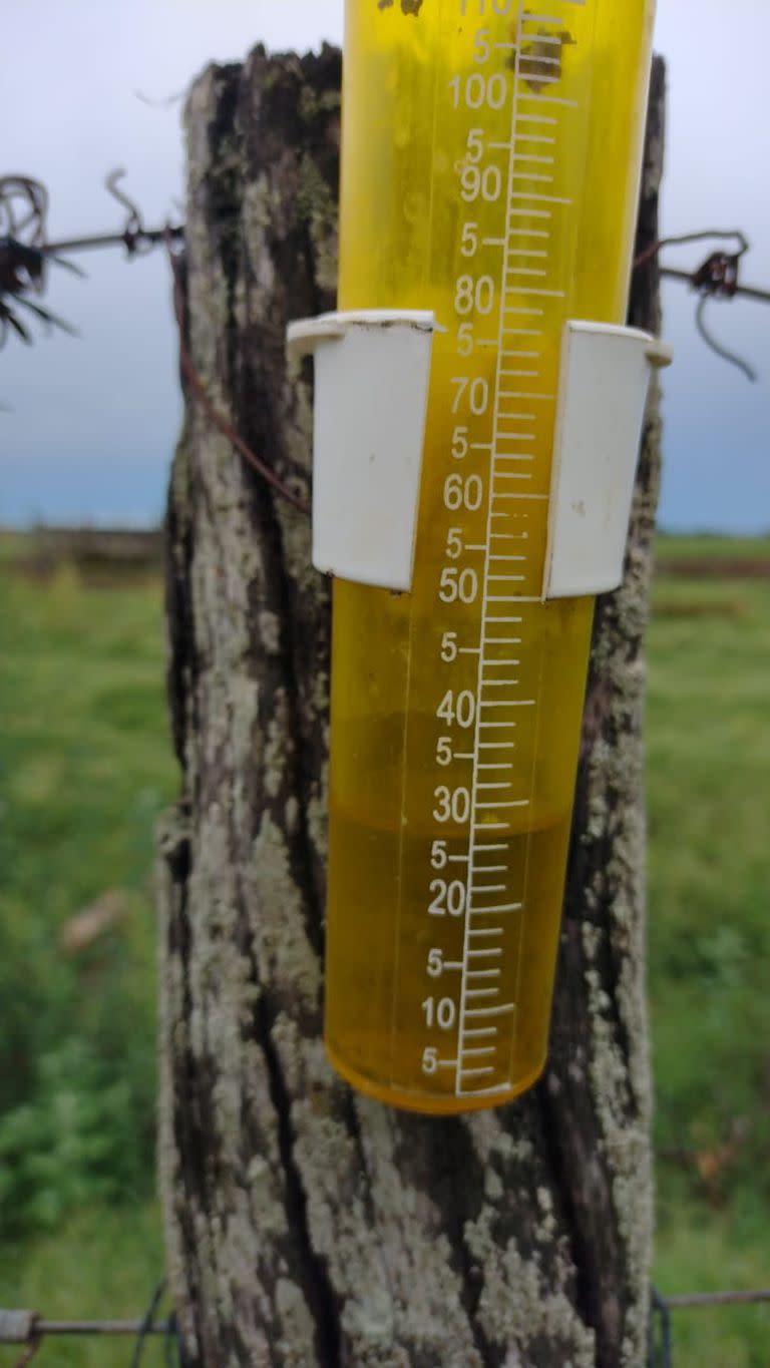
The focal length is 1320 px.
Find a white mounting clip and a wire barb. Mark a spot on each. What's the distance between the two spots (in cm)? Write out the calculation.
White mounting clip: at (397, 441), depth ~ 17.6 cm
Wire barb: at (712, 282), depth ~ 23.0 cm
Gap in the image plane ~ 6.7 cm
Depth gap = 23.0 - 17.6 = 5.4 cm
Total distance = sqrt(gap in the image plane**2 + depth gap**2) = sqrt(6.7**2 + 5.4**2) = 8.6 cm
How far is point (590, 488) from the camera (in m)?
0.182
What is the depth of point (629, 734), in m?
0.221
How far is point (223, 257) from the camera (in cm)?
21.3
